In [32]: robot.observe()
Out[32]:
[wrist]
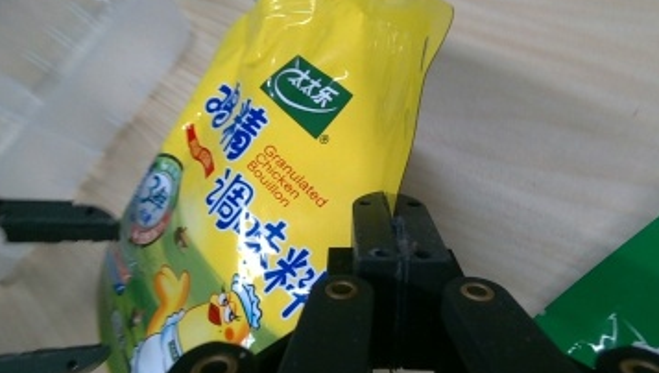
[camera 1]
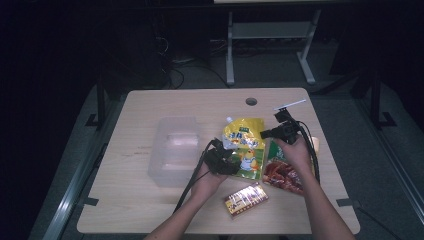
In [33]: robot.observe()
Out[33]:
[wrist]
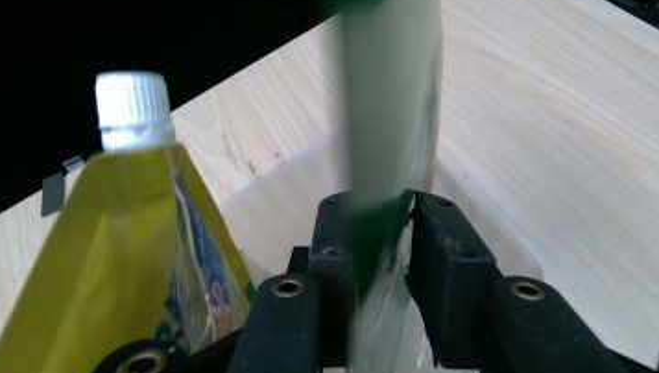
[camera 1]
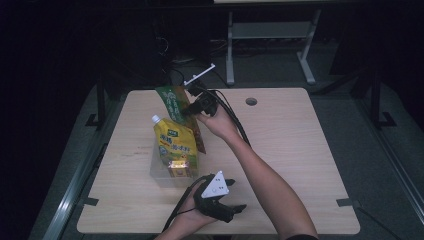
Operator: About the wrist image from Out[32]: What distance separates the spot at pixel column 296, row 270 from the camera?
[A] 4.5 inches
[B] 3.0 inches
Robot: A
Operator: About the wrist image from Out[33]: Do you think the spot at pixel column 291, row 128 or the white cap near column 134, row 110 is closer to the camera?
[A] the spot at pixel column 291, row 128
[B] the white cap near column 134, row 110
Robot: B
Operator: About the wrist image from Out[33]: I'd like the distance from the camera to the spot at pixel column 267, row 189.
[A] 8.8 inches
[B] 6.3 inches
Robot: A
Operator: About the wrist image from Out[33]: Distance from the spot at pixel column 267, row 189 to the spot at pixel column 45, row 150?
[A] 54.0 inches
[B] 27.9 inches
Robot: B
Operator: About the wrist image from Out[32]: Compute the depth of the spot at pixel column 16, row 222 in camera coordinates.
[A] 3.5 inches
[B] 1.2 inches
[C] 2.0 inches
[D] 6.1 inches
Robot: D
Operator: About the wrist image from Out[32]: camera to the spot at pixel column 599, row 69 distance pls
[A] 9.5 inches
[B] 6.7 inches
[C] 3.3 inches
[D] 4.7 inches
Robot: B
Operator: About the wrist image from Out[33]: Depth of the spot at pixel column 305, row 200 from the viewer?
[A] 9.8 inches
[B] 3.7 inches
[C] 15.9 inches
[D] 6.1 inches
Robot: A
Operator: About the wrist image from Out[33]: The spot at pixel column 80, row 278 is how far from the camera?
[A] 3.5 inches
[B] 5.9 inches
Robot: A
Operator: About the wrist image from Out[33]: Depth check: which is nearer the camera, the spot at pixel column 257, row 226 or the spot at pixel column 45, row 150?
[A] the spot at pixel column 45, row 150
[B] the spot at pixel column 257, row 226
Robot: B
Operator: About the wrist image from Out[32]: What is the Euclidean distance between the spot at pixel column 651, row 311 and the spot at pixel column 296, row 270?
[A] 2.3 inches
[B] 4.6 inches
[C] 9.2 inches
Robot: B
